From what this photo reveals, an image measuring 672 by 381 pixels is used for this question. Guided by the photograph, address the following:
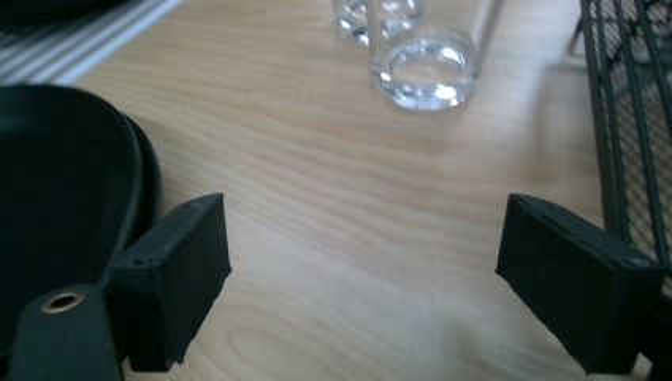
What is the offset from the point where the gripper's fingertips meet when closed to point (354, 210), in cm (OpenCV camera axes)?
(0.0, 0.3, 4.9)

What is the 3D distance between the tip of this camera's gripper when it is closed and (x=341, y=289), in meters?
0.044

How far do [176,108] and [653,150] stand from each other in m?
0.262

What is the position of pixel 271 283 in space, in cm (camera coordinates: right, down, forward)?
(-2.6, 3.9, 14.4)

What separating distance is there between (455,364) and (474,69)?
0.143 metres

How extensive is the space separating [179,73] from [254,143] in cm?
10.0

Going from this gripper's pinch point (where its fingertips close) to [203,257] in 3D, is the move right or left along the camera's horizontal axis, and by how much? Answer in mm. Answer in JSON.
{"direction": "left", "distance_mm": 38}

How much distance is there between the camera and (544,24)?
231mm

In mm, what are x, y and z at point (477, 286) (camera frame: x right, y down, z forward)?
(56, 37, 134)

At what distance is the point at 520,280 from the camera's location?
8.1 centimetres

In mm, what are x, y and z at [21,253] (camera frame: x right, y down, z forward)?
(-146, 29, 160)

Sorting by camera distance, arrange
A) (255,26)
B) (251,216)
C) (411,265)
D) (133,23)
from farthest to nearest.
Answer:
1. (133,23)
2. (255,26)
3. (251,216)
4. (411,265)

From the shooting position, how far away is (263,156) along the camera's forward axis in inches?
7.42

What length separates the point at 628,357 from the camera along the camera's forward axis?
0.200 feet

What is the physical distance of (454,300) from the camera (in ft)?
0.432

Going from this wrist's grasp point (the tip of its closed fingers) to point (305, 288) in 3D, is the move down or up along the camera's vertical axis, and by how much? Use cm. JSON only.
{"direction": "down", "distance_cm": 3.4}

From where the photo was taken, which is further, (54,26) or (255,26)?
(54,26)

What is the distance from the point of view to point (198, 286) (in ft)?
0.244

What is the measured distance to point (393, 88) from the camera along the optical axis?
19.3 centimetres

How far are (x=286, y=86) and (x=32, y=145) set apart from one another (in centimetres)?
14.5

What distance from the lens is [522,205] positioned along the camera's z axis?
0.080 meters

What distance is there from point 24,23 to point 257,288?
1.161ft

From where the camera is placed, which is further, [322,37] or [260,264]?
[322,37]

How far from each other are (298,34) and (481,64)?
139 mm

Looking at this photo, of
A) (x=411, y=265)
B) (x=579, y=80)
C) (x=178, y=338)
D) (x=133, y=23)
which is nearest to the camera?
(x=178, y=338)

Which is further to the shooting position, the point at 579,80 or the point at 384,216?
the point at 579,80

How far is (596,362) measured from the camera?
0.203ft
